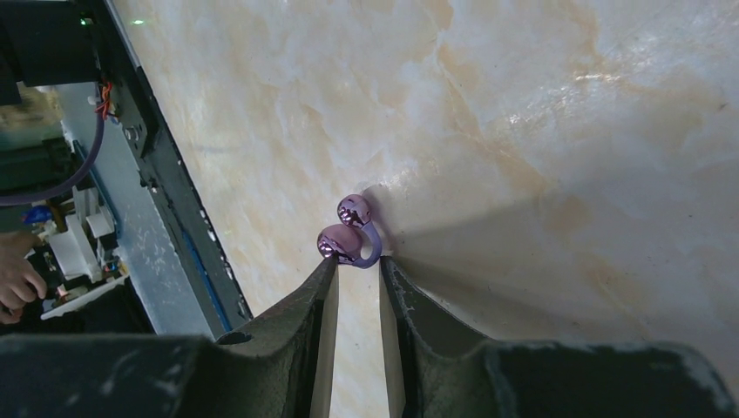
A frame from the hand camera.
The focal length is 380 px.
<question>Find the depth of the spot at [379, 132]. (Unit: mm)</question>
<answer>131 millimeters.</answer>
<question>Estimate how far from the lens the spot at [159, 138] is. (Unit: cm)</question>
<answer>31.9 centimeters.</answer>
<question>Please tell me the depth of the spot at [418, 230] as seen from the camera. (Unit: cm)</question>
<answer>13.3 centimeters.</answer>
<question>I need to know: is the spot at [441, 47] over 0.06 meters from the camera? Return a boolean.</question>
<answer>True</answer>
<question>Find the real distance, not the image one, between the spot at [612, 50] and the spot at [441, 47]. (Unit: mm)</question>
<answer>42 millimeters.</answer>
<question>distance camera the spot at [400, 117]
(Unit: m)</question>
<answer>0.122 meters.</answer>
